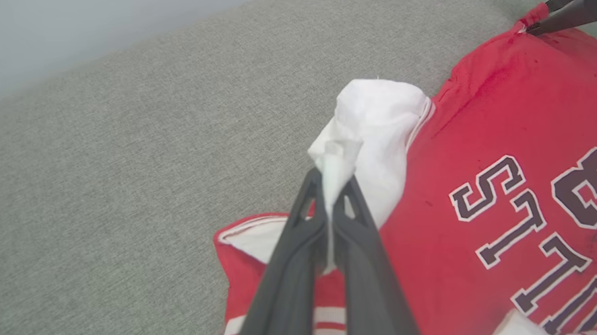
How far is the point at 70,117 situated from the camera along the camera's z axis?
286 millimetres

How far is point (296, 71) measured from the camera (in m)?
0.290

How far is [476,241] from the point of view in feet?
0.656

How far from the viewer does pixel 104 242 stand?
0.720 feet

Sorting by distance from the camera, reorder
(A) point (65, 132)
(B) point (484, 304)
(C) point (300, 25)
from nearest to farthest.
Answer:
(B) point (484, 304), (A) point (65, 132), (C) point (300, 25)

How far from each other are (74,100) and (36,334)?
0.617 feet

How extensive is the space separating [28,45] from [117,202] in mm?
334

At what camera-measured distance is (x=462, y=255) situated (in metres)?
0.197

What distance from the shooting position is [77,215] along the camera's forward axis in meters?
0.232

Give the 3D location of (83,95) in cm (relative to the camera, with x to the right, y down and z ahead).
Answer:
(-18.3, -6.2, 30.3)

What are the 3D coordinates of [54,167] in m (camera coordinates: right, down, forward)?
(-0.173, -0.001, 0.255)

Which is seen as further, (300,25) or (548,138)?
(300,25)

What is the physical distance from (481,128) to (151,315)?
257 mm

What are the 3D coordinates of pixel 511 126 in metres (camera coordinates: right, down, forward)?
(0.173, -0.034, 0.244)

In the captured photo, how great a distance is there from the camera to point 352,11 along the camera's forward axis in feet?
1.109

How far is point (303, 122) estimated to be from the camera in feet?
0.842

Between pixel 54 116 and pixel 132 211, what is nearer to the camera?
pixel 132 211

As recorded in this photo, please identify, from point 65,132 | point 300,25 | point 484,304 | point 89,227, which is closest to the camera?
point 484,304

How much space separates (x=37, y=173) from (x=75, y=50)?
0.282m

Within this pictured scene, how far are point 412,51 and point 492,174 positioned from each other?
0.140m

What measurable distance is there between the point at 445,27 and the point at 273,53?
176mm

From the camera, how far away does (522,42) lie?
28.9 centimetres

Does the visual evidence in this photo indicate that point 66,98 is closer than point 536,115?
No
